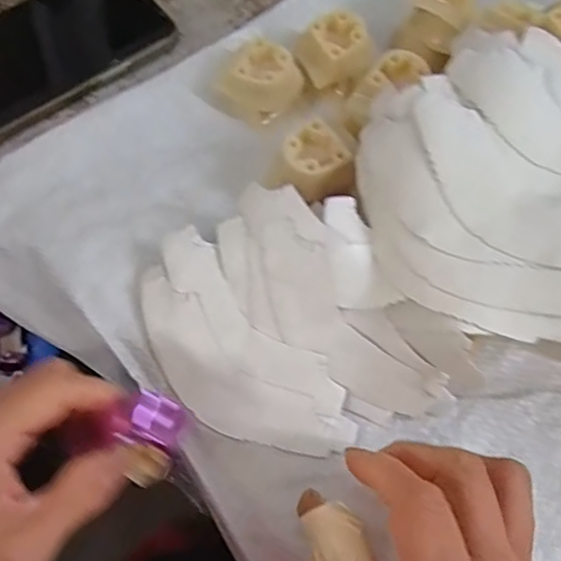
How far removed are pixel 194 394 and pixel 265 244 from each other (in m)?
0.08

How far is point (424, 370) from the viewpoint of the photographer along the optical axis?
281 millimetres

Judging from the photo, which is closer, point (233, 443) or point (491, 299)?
point (491, 299)

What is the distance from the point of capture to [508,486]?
225 mm

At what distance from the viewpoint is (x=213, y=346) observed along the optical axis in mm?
292

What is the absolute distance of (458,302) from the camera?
0.847 feet

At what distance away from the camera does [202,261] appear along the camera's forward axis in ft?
0.96

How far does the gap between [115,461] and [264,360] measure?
8.6 cm

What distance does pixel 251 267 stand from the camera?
284mm

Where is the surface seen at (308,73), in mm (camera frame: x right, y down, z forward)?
(17, -124, 355)

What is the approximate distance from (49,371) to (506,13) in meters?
0.30

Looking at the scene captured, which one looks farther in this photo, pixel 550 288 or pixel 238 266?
pixel 238 266

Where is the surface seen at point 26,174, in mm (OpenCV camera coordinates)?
(-143, -59, 328)

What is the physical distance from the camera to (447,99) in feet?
0.89

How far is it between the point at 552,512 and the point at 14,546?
242mm

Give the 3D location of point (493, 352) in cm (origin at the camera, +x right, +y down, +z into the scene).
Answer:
(11.1, 3.7, 31.8)

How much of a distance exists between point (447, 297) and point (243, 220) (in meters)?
0.10

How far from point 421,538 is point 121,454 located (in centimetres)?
12.0

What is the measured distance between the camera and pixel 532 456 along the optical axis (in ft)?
0.98

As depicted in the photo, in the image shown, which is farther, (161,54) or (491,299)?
(161,54)

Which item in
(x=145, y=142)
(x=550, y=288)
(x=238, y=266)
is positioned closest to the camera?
(x=550, y=288)

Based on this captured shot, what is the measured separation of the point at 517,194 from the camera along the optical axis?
258 mm

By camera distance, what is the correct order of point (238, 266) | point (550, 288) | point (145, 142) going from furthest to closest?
point (145, 142) → point (238, 266) → point (550, 288)
